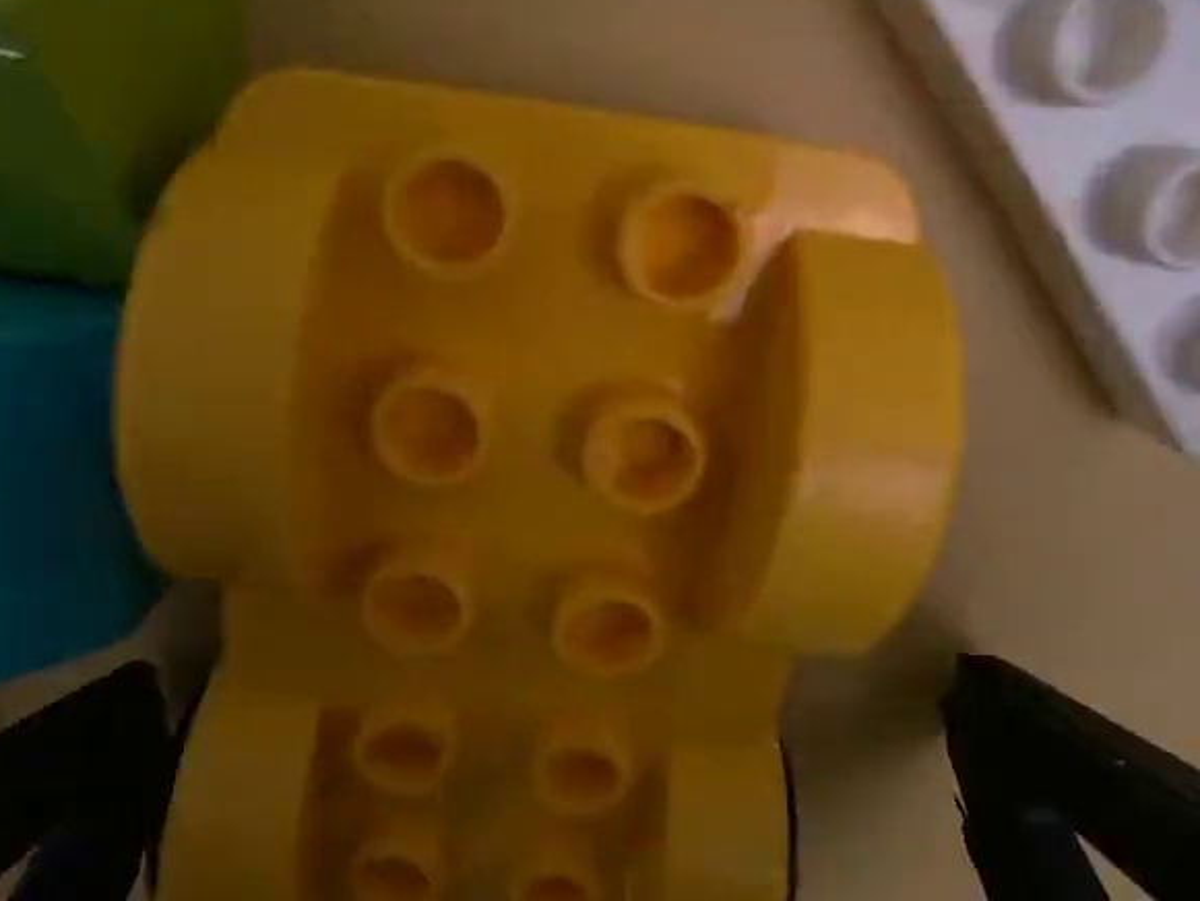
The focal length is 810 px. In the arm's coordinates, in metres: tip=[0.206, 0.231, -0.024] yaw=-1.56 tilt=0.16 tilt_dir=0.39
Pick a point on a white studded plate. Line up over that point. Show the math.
White studded plate: at (1097, 178)
Where the gripper would land: (560, 705)
Error right in the image: about 0.046 m
Error up in the image: about 0.060 m
Image right, in the arm's axes = (cos(yaw), sin(yaw)) = (cos(-1.56), sin(-1.56)) = (0.011, -1.000)
Image up, in the arm's axes = (-sin(yaw), cos(yaw)) = (1.000, 0.011)
Move = error right * image right + error up * image up = 0.046 * (0.011, -1.000) + 0.060 * (1.000, 0.011) = (0.061, -0.045) m
Target = tip + move = (0.206, 0.231) + (0.061, -0.045) = (0.267, 0.186) m
Distance to move = sqrt(0.061^2 + (-0.045)^2) = 0.076 m
Lined up before the move (within 0.02 m)? 0.076 >= 0.02, so no
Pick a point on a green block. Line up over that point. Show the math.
Green block: at (65, 118)
Where the gripper would land: (560, 705)
Error right in the image: about -0.029 m
Error up in the image: about 0.064 m
Image right, in the arm's axes = (cos(yaw), sin(yaw)) = (cos(-1.56), sin(-1.56)) = (0.011, -1.000)
Image up, in the arm's axes = (-sin(yaw), cos(yaw)) = (1.000, 0.011)
Move = error right * image right + error up * image up = -0.029 * (0.011, -1.000) + 0.064 * (1.000, 0.011) = (0.064, 0.030) m
Target = tip + move = (0.206, 0.231) + (0.064, 0.030) = (0.270, 0.261) m
Distance to move = sqrt(0.064^2 + 0.030^2) = 0.071 m
Lined up before the move (within 0.02 m)? 0.071 >= 0.02, so no
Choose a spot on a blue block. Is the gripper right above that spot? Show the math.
Blue block: at (3, 488)
Where the gripper would land: (560, 705)
Error right in the image: about -0.042 m
Error up in the image: about 0.037 m
Image right, in the arm's axes = (cos(yaw), sin(yaw)) = (cos(-1.56), sin(-1.56)) = (0.011, -1.000)
Image up, in the arm's axes = (-sin(yaw), cos(yaw)) = (1.000, 0.011)
Move = error right * image right + error up * image up = -0.042 * (0.011, -1.000) + 0.037 * (1.000, 0.011) = (0.037, 0.042) m
Target = tip + move = (0.206, 0.231) + (0.037, 0.042) = (0.243, 0.273) m
Distance to move = sqrt(0.037^2 + 0.042^2) = 0.056 m
Lined up (within 0.02 m)? 0.056 >= 0.02, so no
